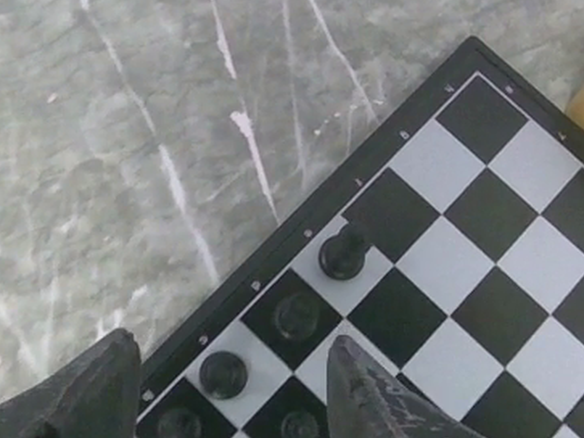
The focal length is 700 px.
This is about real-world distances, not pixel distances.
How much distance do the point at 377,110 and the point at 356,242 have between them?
0.086m

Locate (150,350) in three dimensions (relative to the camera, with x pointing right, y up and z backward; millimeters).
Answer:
(-61, -57, -295)

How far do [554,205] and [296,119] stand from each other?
12.3 cm

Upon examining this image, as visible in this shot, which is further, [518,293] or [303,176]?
[303,176]

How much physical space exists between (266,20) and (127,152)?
3.70 inches

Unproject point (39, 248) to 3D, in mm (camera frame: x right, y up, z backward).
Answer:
(-113, -13, -304)

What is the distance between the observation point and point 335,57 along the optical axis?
1.122 feet

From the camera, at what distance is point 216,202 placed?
0.317 m

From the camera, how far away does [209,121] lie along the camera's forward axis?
32.7 cm

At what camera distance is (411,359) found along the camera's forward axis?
0.290 m

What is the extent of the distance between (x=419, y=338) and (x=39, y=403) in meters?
0.217

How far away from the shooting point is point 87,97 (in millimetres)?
325

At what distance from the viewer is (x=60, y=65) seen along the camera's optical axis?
32.8 cm

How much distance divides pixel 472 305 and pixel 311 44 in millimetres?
146

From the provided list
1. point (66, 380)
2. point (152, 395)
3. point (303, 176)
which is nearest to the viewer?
point (66, 380)

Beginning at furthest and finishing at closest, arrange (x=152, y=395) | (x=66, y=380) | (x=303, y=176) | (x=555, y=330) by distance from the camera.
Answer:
(x=303, y=176)
(x=555, y=330)
(x=152, y=395)
(x=66, y=380)

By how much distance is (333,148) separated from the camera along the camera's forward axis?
12.97 inches

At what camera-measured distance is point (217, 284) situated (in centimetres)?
30.7

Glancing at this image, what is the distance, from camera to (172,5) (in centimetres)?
34.1

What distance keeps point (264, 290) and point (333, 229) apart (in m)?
0.040

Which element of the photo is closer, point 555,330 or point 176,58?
point 555,330

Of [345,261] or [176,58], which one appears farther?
[176,58]

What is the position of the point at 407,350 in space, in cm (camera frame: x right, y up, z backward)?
(4.8, -5.5, -29.1)
